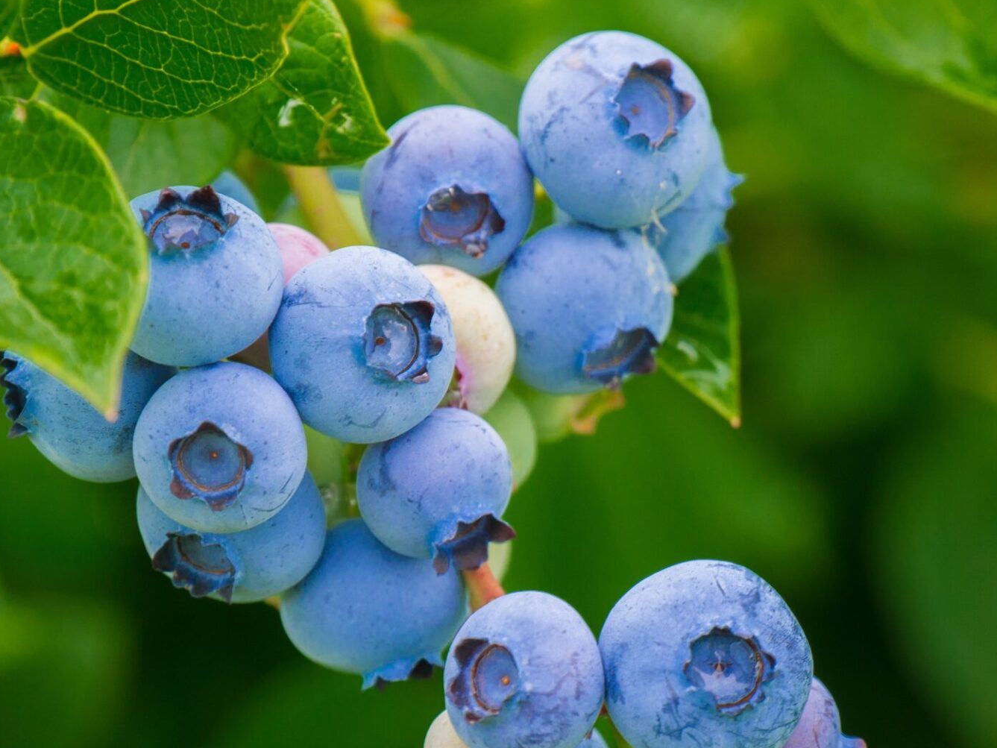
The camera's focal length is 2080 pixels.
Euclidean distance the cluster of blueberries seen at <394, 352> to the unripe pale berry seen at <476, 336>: 13 mm
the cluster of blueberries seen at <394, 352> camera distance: 154 mm
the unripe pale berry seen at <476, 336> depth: 166 mm
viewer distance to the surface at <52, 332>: 137 mm
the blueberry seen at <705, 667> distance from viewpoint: 152 mm
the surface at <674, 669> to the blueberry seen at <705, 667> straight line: 2 mm
